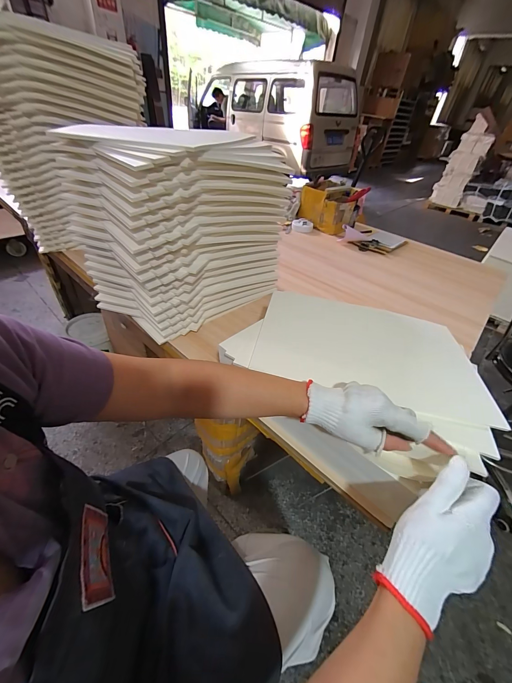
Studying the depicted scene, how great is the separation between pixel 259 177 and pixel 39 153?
62.8 centimetres

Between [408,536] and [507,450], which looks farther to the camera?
[507,450]

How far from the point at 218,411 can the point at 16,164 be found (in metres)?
0.916

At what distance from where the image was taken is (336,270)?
99.2 centimetres

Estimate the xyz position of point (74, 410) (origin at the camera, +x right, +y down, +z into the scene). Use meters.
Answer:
(-0.192, 0.073, 0.290)

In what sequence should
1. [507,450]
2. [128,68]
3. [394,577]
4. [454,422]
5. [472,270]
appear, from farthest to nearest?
[507,450]
[472,270]
[128,68]
[454,422]
[394,577]

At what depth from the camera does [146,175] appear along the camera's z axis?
1.337 ft

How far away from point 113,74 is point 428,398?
101.9cm

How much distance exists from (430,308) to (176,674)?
100.3 centimetres

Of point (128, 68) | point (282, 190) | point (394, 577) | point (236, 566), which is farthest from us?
point (128, 68)

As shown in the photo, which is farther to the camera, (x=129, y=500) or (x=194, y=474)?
(x=194, y=474)

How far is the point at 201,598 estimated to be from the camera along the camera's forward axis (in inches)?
16.09

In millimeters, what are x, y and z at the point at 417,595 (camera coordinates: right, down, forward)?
(143, 224, 243)

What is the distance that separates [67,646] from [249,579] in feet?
0.999

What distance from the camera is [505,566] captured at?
1214mm

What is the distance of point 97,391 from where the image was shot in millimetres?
296

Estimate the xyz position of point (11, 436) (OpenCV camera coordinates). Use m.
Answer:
(-0.196, 0.076, 0.219)

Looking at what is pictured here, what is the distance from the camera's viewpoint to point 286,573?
42.6cm

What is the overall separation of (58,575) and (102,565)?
10.5 centimetres

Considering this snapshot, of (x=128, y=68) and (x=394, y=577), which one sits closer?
(x=394, y=577)

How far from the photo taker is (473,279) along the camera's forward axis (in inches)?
42.24

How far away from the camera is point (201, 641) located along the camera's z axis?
37.6cm

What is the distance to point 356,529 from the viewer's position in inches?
47.70
